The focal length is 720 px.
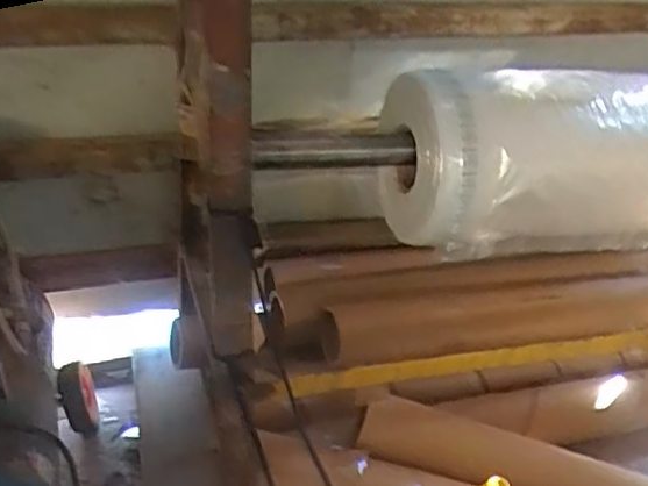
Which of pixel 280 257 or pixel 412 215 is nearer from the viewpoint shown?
pixel 412 215

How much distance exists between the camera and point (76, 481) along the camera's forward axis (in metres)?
1.08

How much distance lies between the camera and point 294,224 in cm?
133.0

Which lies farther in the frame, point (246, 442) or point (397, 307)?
point (397, 307)

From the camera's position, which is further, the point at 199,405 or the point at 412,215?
the point at 199,405

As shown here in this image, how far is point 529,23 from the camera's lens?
1144 mm

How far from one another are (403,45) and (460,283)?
0.41 m

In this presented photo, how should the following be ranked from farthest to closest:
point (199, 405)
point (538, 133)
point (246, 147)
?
1. point (199, 405)
2. point (538, 133)
3. point (246, 147)

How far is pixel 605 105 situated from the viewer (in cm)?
99.4

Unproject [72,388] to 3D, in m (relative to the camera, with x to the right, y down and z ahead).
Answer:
(-0.403, 0.235, 1.167)

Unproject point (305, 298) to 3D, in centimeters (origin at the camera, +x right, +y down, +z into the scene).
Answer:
(-3.1, 9.4, 121.4)

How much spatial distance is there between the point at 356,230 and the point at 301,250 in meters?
0.11

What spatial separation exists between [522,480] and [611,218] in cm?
40.8

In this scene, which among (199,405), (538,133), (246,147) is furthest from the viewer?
(199,405)

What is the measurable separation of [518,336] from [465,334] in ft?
0.31

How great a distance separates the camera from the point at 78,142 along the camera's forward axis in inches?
43.98

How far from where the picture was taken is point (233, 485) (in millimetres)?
950

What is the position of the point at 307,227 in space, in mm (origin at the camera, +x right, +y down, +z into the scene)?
(-29, -28, 1279)

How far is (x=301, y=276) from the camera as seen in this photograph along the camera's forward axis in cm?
129.6

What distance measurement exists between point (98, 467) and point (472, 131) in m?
0.78

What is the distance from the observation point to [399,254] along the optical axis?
124.6 centimetres

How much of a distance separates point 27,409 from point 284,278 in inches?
20.79

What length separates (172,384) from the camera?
124.8 centimetres
